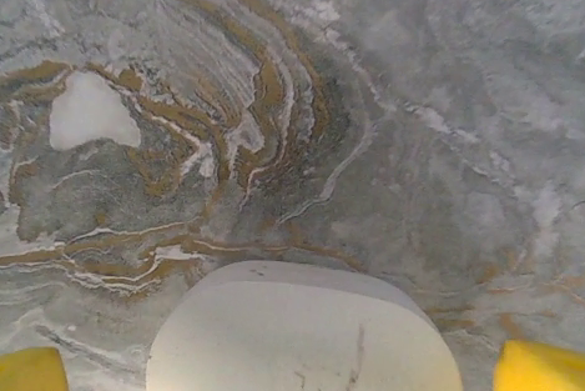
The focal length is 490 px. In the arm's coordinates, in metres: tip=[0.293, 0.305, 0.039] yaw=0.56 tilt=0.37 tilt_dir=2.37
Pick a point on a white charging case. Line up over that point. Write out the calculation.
White charging case: at (306, 384)
Where the gripper would land: (281, 368)
Gap right in the image: about 0.004 m
Gap up in the image: about 0.000 m
Image right, in the arm's axes = (cos(yaw), sin(yaw)) = (cos(0.56), sin(0.56)) = (0.847, 0.531)
Image up, in the arm's axes = (-sin(yaw), cos(yaw)) = (-0.531, 0.847)
Move = gap right * image right + gap up * image up = 0.004 * (0.847, 0.531) + 0.000 * (-0.531, 0.847) = (0.003, 0.002) m
Goal = tip + move = (0.293, 0.305) + (0.003, 0.002) = (0.296, 0.307) m
Length of the move = sqrt(0.003^2 + 0.002^2) = 0.004 m
Lined up to begin with (within 0.02 m)? 0.004 < 0.02, so yes
